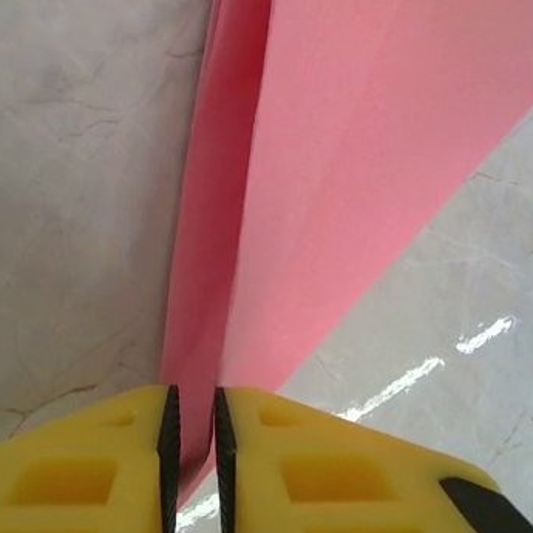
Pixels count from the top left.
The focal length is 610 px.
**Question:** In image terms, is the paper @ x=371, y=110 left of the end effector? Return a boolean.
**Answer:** False

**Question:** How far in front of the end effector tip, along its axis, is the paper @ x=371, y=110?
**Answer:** 0.043 meters

